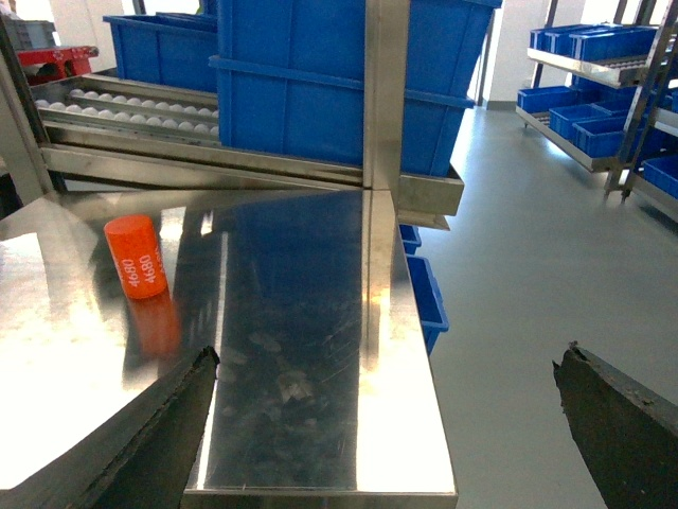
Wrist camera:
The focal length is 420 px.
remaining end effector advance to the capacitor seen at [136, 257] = 31 centimetres.
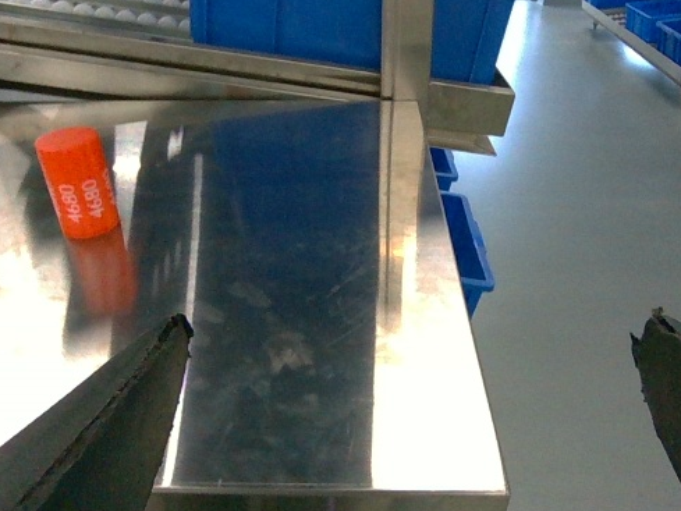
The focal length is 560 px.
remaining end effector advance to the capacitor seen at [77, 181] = 31 centimetres.
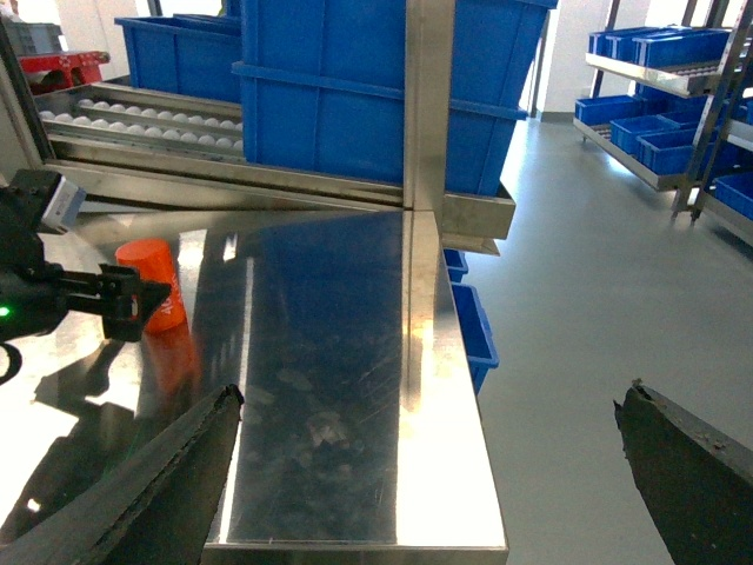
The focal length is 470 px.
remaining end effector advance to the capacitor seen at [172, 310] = 32 centimetres.
